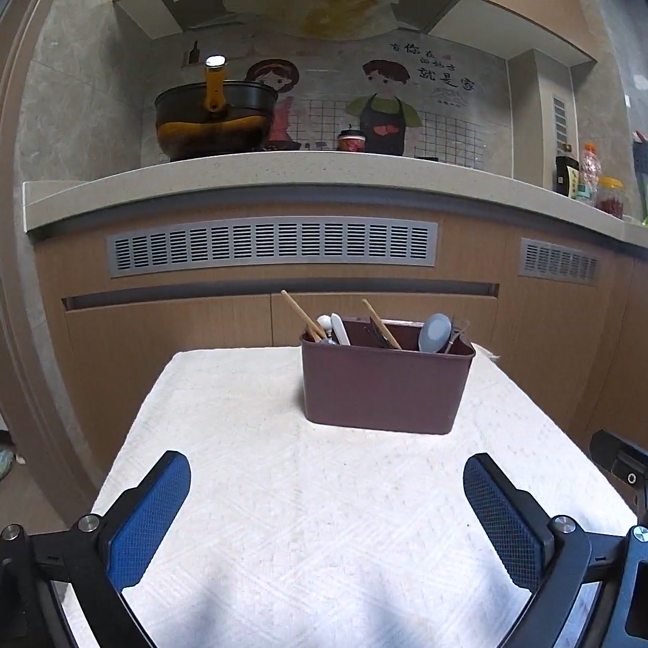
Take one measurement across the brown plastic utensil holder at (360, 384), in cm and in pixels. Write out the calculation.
True size ≈ 17.8 cm
Edges: (302, 367), (465, 384)
Apparent size = √((465 − 302)² + (384 − 367)²) = 164 px
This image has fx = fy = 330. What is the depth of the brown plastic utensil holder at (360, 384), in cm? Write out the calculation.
Depth = focal length × true size ÷ apparent size = 330 × 17.8 ÷ 164 = 35.8 cm
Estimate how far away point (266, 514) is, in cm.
25.8
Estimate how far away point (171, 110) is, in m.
0.496
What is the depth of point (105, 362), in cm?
55.8
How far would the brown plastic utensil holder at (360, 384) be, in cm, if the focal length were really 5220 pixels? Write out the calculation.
Depth = focal length × true size ÷ apparent size = 5220 × 17.8 ÷ 164 = 566.6 cm
